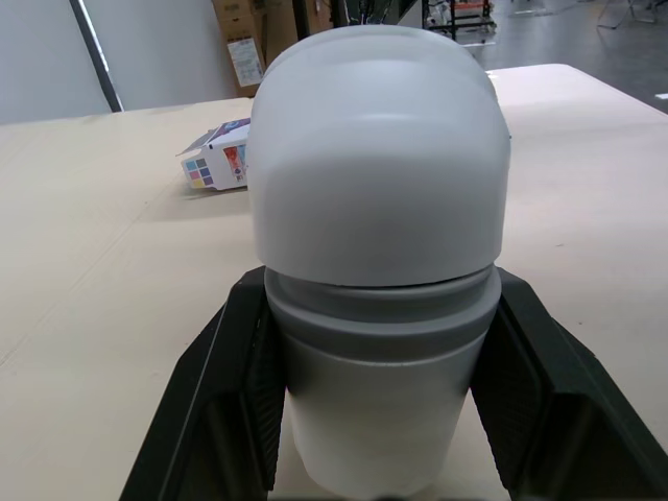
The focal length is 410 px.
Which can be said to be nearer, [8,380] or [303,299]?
[303,299]

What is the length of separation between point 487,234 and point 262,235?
0.035 meters

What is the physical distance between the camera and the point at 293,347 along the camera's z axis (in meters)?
0.071

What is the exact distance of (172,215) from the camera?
29.1 centimetres

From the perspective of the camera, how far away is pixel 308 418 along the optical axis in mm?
83

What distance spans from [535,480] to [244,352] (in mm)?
51

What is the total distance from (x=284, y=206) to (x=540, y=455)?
0.055 meters

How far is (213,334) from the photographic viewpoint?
6.6 centimetres

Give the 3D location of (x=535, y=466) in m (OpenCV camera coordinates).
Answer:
(0.032, 0.034, 0.064)

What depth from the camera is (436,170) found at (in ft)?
0.185

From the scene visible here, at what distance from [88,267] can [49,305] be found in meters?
0.034

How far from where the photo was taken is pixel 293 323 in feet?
0.219

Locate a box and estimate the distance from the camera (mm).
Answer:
[213,161], 292 mm

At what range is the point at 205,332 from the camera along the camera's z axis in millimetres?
67

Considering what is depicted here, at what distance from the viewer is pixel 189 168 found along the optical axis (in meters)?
0.295

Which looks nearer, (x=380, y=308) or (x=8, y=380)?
(x=380, y=308)

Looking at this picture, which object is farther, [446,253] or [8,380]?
[8,380]

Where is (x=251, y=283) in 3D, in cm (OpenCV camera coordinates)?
(-1.6, 0.6, 7.7)
